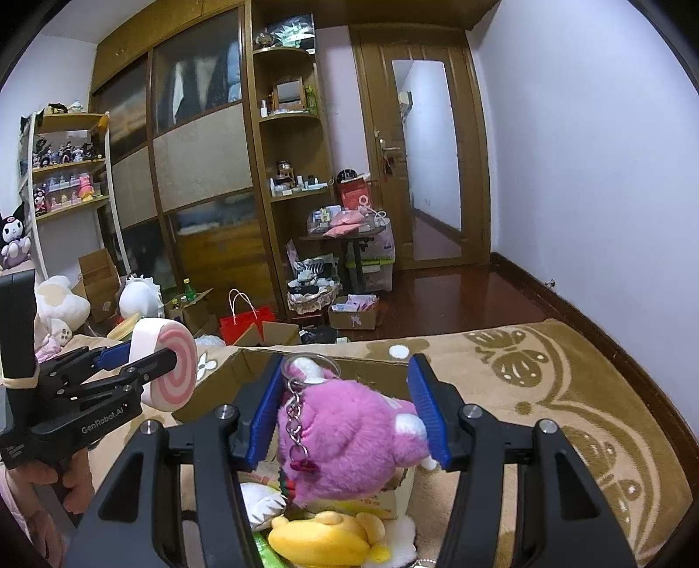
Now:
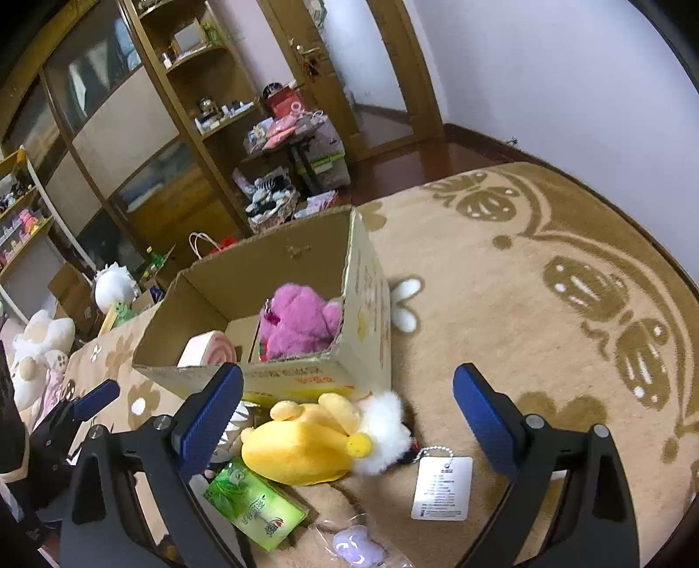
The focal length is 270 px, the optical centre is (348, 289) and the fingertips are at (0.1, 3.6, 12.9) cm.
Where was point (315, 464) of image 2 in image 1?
[336, 558]
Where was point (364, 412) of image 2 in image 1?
[388, 530]
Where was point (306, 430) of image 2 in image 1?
[340, 534]
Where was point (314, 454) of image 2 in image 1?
[338, 552]
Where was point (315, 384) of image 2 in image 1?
[361, 503]
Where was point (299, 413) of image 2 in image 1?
[339, 521]
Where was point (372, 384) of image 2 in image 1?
[400, 510]
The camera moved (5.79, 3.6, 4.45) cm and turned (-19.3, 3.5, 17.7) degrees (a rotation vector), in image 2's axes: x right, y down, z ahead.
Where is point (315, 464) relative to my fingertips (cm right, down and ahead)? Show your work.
Match in image 1: (336, 558)
Lens distortion: too large to triangulate
Estimated depth ≈ 14.1 cm
Right of the camera ≈ -2.1 cm
Down from the camera ≈ 10.8 cm
From the fingertips = (right, down, depth) - fingertips = (-2.1, 10.8, 14.1) - (0.1, 3.6, 12.9) = (-2.2, 7.2, 1.2) cm
Between the fingers? no
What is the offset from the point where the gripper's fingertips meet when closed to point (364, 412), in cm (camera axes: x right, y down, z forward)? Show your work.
Match in image 1: (388, 530)
Lens distortion: too large to triangulate
Estimated depth ≈ 15.7 cm
Right of the camera ≈ 1.0 cm
Down from the camera ≈ 7.7 cm
From the fingertips = (right, down, depth) - fingertips = (1.0, 7.7, 15.7) - (0.1, 3.6, 12.9) = (0.9, 4.1, 2.8) cm
Between the fingers? no
